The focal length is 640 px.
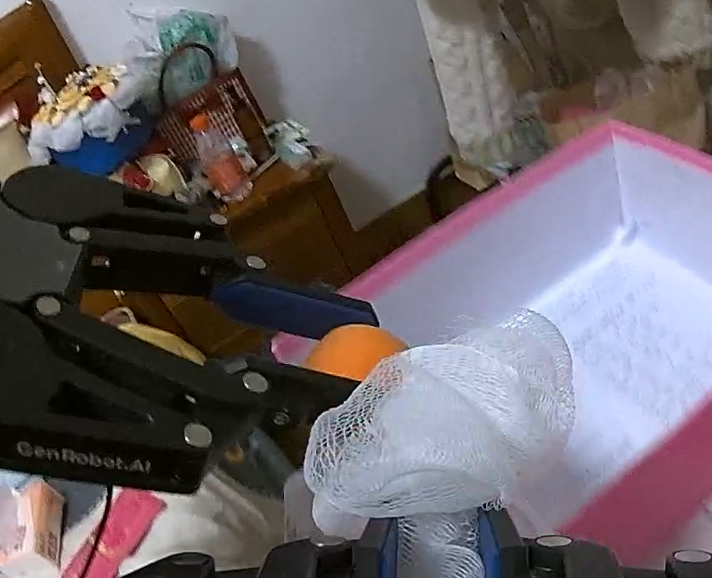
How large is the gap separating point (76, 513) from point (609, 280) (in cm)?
78.9

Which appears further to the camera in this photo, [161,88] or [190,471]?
[161,88]

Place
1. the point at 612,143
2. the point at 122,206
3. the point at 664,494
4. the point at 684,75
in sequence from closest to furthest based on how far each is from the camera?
1. the point at 122,206
2. the point at 664,494
3. the point at 612,143
4. the point at 684,75

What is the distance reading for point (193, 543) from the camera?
0.708m

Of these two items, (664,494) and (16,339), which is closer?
(16,339)

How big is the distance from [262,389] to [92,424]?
0.047m

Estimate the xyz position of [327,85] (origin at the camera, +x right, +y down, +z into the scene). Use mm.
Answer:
(-75, -483, 1447)

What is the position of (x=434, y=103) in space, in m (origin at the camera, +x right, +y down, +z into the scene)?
(0.191, -0.482, 1.577)

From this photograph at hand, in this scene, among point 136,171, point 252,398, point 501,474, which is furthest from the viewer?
point 136,171

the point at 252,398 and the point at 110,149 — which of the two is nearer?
the point at 252,398

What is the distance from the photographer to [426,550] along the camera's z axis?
0.125 m

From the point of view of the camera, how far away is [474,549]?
124mm

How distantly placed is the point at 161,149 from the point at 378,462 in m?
1.176

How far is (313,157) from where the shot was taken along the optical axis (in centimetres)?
113.5

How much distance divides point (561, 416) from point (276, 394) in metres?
0.073

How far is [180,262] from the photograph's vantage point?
20.9 centimetres

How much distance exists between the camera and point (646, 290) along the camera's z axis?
0.415 m

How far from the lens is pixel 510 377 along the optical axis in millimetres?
141

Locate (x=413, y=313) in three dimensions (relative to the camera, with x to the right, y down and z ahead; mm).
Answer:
(36, 15, 399)

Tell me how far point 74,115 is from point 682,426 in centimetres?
107.9

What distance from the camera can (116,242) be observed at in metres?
0.197

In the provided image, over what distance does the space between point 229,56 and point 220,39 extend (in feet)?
0.139

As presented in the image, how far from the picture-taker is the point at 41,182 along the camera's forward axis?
0.199 m
